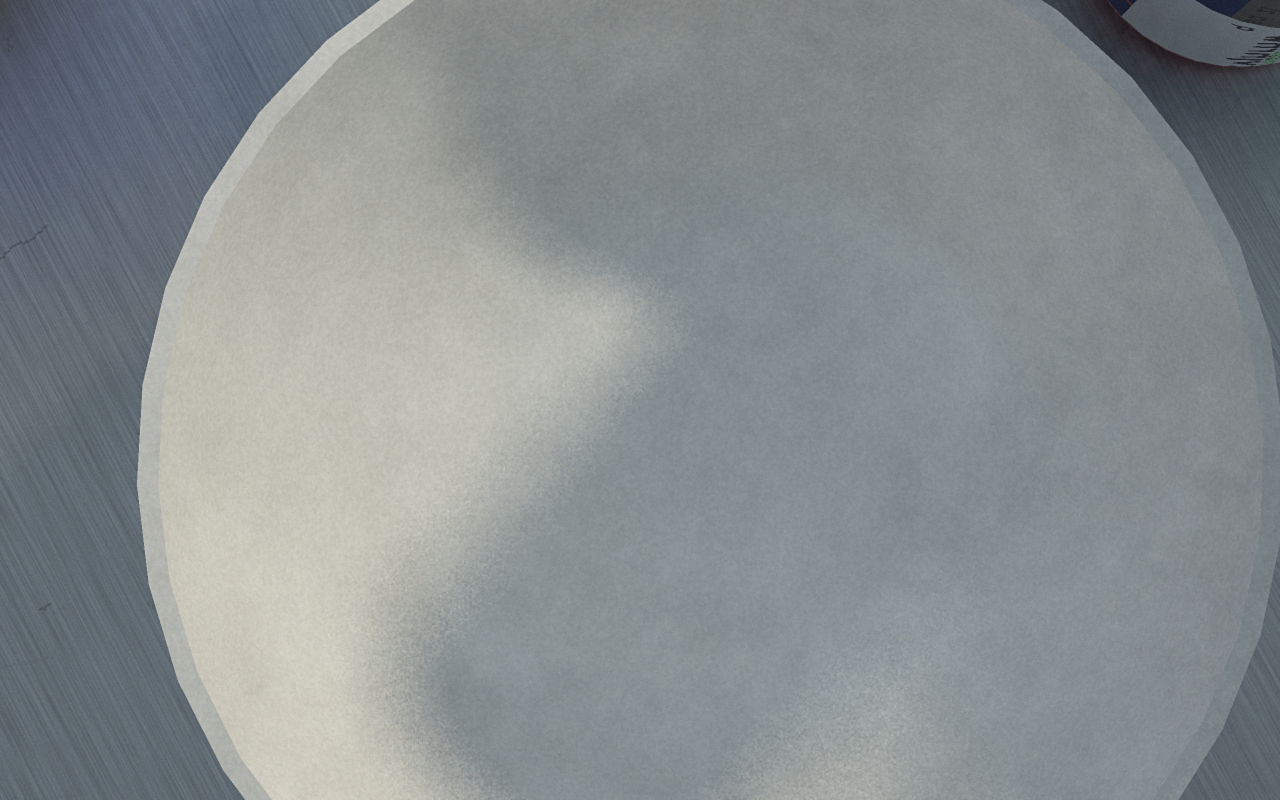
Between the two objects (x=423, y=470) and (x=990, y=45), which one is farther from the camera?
(x=423, y=470)

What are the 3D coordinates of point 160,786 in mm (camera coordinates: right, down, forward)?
(-77, 62, 402)

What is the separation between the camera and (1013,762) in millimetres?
378

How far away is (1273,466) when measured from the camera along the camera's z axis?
1.165 feet

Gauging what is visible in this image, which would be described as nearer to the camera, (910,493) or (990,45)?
(990,45)

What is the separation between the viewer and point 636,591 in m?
0.400

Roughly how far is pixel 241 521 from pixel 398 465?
3.3 cm

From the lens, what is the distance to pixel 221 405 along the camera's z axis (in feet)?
1.211

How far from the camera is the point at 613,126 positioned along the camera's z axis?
1.289 ft

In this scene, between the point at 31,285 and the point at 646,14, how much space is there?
112 millimetres

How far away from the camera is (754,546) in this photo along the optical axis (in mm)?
400

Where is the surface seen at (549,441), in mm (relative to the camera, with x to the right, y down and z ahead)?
(-15, 7, 401)

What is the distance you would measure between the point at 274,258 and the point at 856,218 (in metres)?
0.094

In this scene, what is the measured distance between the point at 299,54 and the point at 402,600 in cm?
9.1

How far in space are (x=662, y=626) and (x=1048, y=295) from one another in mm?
81

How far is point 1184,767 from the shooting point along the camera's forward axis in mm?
353

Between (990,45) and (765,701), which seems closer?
(990,45)

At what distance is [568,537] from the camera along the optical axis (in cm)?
40.0

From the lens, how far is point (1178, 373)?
37.1cm

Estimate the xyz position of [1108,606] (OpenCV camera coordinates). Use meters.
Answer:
(0.071, 0.031, 0.379)

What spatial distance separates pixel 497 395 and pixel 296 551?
0.142 feet
